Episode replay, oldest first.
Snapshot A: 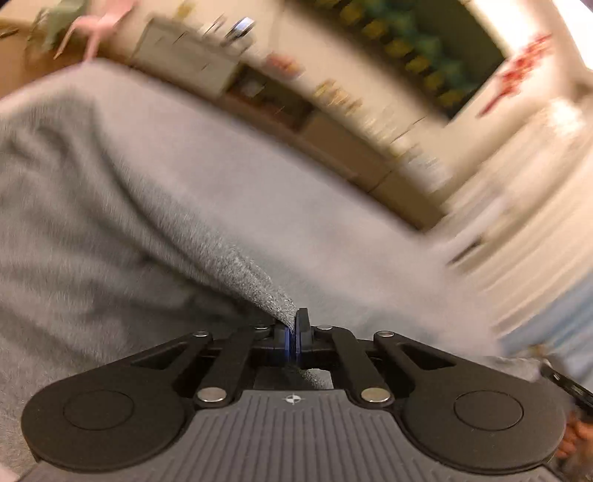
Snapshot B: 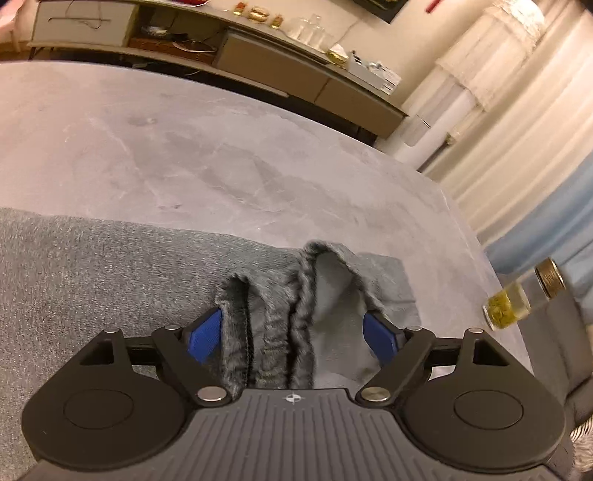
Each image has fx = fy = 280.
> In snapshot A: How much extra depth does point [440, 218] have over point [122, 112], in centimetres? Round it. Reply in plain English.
Relative to point [122, 112], point [440, 218] is further back by 156 centimetres.
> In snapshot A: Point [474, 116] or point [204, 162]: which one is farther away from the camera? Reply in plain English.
For point [474, 116] versus point [204, 162], the deeper object is point [474, 116].
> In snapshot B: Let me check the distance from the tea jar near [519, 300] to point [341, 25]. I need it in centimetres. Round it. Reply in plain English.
The segment joining the tea jar near [519, 300] and point [341, 25] has a length of 182 centimetres.
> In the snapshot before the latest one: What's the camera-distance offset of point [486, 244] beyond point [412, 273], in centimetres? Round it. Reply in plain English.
The distance from the camera to point [486, 244] minus the distance to point [412, 273] comes out to 140 centimetres.
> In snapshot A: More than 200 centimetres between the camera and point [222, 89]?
No
